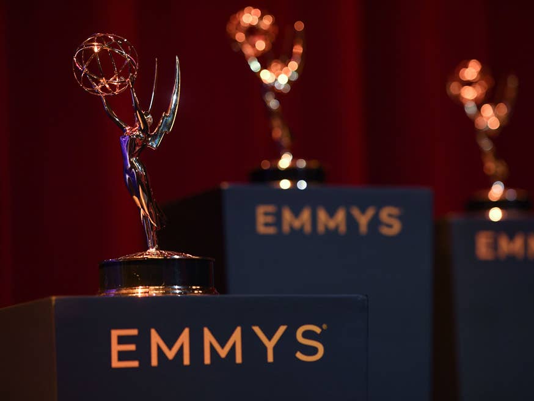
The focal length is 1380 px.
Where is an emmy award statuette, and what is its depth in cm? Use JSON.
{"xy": [153, 263], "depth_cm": 190.4}
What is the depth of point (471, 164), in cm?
394.8
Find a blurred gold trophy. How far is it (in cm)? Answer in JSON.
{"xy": [273, 85], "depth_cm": 305.2}
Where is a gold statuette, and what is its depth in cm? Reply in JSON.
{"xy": [486, 131], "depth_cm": 360.3}
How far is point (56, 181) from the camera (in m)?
3.225
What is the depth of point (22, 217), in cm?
319.6
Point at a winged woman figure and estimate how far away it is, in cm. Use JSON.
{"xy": [134, 150], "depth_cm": 200.1}
